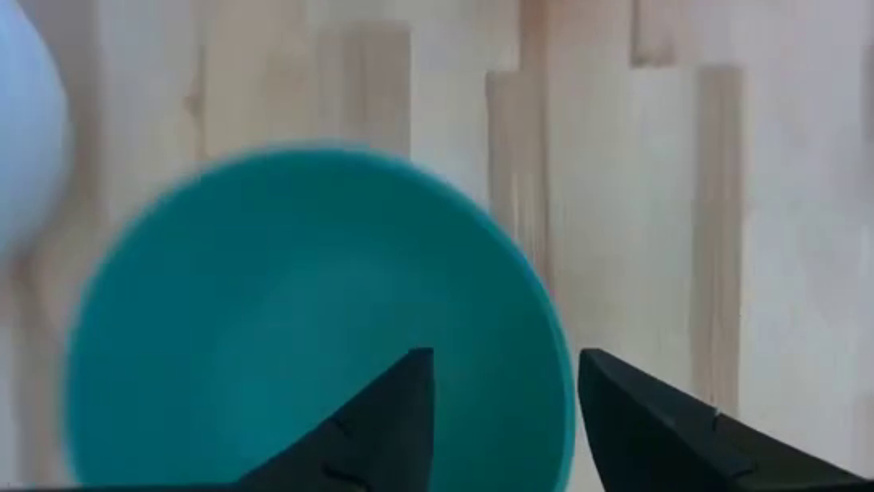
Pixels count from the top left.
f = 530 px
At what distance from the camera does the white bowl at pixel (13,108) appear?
0.166 meters
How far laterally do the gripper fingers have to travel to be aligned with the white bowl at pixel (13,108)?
0.157 meters to the left
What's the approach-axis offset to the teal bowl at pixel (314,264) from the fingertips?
0.090 meters
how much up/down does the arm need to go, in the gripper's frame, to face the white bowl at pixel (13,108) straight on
0.049 meters up
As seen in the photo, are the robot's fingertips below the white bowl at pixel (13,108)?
yes
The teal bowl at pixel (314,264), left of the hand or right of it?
left
